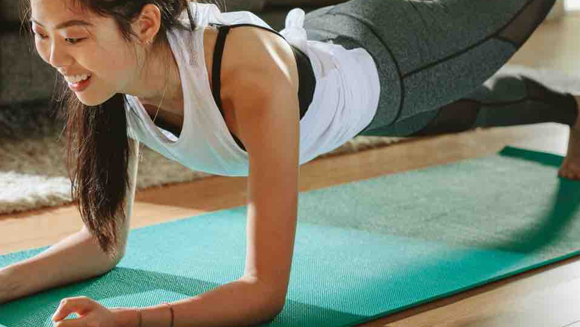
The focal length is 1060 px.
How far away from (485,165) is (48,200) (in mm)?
937

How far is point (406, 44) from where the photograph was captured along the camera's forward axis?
1678 millimetres

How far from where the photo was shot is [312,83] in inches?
58.8

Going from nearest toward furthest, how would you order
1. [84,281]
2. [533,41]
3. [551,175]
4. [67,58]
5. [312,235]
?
[67,58] → [84,281] → [312,235] → [551,175] → [533,41]

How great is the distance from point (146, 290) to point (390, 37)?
21.9 inches

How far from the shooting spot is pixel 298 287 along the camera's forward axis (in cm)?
148

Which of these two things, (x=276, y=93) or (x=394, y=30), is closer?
(x=276, y=93)

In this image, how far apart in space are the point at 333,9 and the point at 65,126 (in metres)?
0.52

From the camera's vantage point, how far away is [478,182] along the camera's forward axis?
7.04ft

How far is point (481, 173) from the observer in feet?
7.30

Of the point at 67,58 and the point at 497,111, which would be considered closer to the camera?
the point at 67,58

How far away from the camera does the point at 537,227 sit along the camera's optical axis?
1816 mm

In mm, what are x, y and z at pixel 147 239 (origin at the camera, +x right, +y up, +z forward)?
(-229, -121, 1699)

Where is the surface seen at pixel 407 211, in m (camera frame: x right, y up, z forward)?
(0.21, -0.09, 1.91)

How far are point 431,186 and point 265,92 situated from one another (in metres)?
0.88

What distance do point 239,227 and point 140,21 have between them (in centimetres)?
62

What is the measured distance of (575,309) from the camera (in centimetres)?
144

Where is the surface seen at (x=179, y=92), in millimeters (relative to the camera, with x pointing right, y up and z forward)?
(-141, 91, 1347)

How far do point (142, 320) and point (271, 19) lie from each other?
5.50ft

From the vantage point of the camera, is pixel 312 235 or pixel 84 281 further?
pixel 312 235

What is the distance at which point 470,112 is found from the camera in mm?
1937

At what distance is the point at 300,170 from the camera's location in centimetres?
229

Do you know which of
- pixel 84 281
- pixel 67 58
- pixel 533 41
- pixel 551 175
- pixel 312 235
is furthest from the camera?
pixel 533 41
